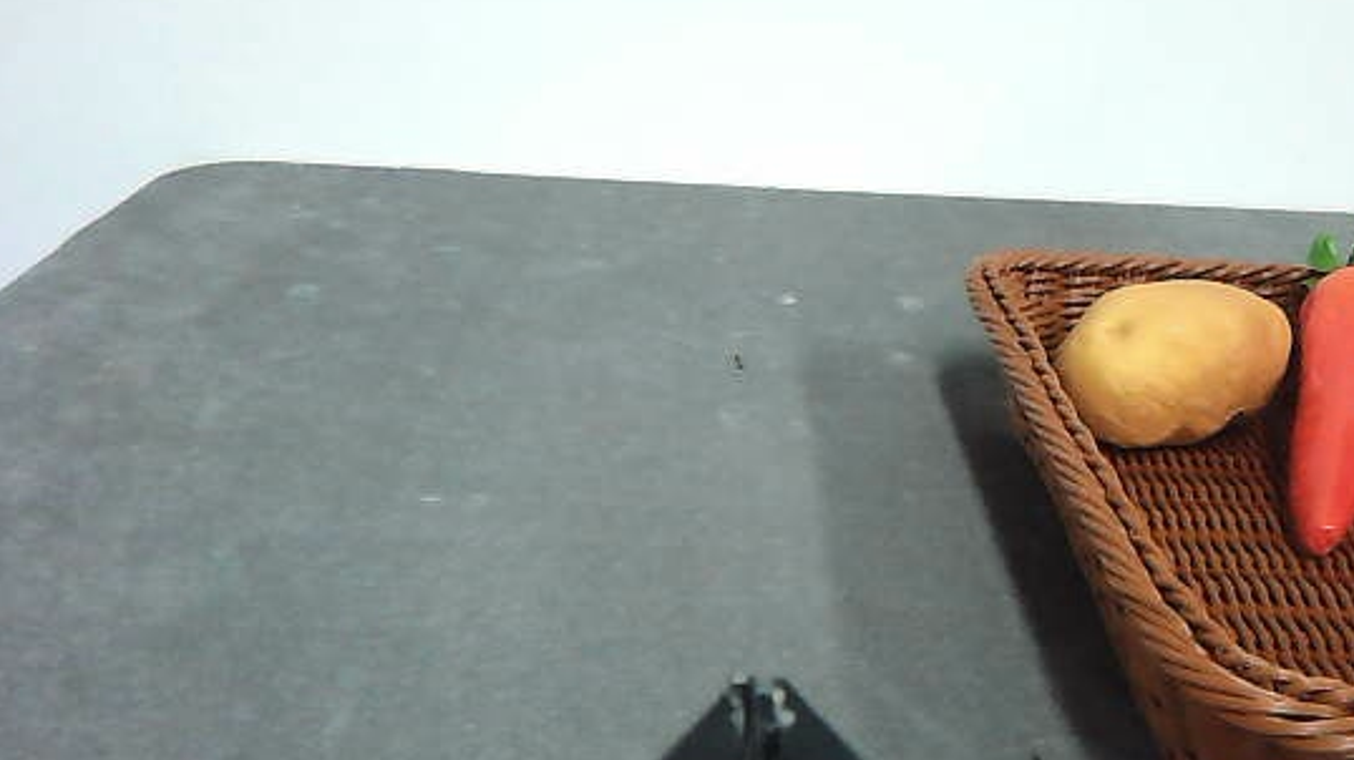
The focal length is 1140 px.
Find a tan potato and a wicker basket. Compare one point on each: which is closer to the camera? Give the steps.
Tan potato: pixel (1171, 358), depth: about 40.7 cm
Wicker basket: pixel (1350, 698), depth: about 23.8 cm
Depths: 23.8 < 40.7
Answer: wicker basket
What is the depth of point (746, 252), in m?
0.639
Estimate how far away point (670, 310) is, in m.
0.558
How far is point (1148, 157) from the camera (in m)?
0.760
